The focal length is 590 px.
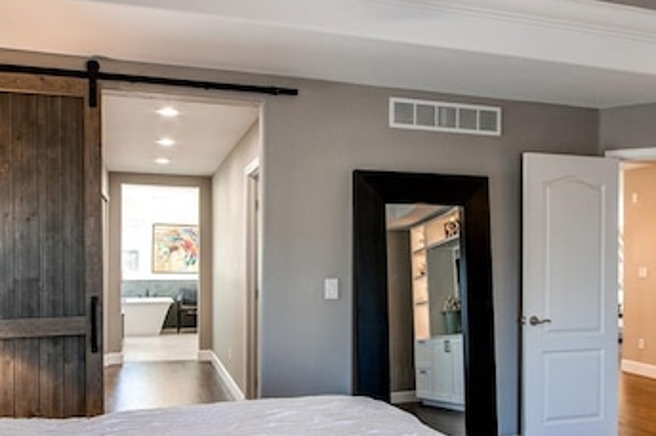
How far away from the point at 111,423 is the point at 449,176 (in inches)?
103

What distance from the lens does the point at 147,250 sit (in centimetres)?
1135

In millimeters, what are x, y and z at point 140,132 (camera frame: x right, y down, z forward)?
(-1696, -769, 5420)

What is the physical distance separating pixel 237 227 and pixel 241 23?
9.85 feet

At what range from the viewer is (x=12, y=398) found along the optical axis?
3.05 meters

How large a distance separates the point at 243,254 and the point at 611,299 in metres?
2.99

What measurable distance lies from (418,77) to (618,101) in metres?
1.57

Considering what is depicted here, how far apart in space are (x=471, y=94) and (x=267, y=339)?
2067 mm

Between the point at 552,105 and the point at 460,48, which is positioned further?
the point at 552,105

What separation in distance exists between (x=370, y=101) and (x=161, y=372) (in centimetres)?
455

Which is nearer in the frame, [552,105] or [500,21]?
[500,21]

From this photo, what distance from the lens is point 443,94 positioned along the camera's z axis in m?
3.89

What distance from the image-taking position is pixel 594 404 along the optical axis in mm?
3980

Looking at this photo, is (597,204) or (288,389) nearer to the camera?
(288,389)

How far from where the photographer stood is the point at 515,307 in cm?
397

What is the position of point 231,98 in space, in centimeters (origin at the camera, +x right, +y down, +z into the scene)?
(-56, -69, 347)

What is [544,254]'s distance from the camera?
395 cm

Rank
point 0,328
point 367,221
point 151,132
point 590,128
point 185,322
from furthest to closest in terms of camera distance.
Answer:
point 185,322
point 151,132
point 590,128
point 367,221
point 0,328

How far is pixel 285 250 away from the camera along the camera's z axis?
3510 millimetres

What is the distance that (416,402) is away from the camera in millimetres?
3699

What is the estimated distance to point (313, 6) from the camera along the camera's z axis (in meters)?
2.87

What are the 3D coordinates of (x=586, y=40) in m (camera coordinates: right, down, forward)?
(1.45, -0.99, 3.32)

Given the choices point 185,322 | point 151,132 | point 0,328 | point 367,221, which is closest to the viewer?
point 0,328
